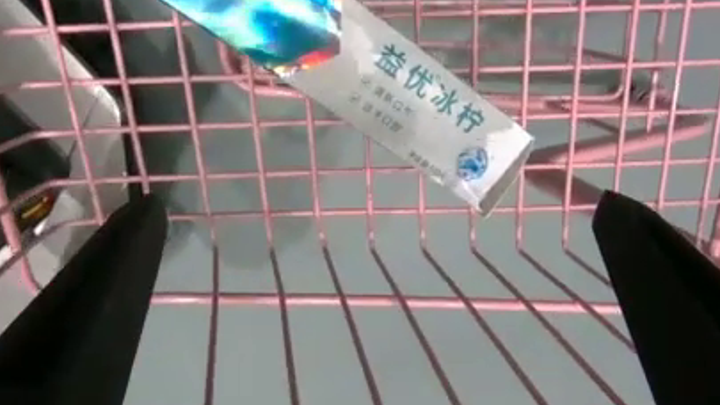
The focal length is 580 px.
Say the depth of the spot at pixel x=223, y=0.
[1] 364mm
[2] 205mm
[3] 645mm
[2] 205mm
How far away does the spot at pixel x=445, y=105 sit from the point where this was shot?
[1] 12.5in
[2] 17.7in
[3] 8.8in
[3] 8.8in
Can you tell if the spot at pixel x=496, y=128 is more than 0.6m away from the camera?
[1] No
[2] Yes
[1] No
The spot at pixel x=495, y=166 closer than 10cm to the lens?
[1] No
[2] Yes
[1] No
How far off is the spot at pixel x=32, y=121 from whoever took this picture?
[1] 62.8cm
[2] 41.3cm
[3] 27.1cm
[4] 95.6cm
[1] 62.8cm
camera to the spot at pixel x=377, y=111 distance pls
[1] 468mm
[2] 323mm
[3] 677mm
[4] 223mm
[4] 223mm
